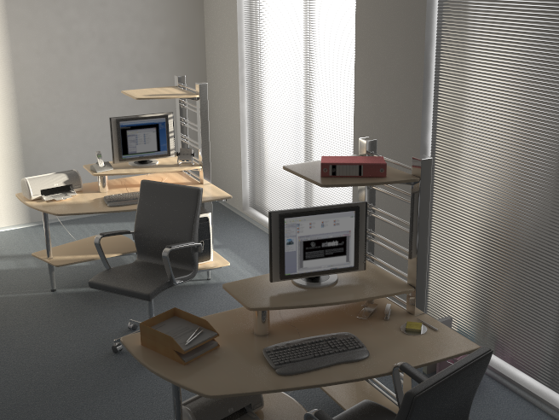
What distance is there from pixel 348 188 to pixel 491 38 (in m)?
1.98

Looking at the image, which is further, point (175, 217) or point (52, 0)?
point (52, 0)

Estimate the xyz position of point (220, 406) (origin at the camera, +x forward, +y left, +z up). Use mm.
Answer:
(3726, 289, -961)

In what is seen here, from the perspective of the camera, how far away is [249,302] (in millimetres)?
3724

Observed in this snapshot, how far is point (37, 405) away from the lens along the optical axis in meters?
4.51

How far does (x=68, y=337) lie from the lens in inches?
209

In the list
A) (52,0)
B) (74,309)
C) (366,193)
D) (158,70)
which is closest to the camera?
(366,193)

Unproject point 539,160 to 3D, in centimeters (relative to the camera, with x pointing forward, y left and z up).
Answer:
(420, -146, 27)

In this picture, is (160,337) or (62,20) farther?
(62,20)

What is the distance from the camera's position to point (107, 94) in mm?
7566

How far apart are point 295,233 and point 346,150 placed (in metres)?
2.32

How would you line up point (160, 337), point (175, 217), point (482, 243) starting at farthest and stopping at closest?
1. point (175, 217)
2. point (482, 243)
3. point (160, 337)

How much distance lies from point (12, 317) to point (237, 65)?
3171 mm

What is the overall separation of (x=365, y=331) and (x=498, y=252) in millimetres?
1300

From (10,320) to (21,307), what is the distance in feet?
0.71

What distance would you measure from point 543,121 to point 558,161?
0.78 feet

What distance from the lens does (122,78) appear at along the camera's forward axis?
24.9 ft

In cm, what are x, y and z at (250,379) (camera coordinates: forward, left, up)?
(335, 13, -74)

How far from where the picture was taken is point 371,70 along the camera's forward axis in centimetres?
535

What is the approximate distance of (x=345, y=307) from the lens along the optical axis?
401 cm

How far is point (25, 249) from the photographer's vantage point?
22.7 feet

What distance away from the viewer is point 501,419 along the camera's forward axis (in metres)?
4.29
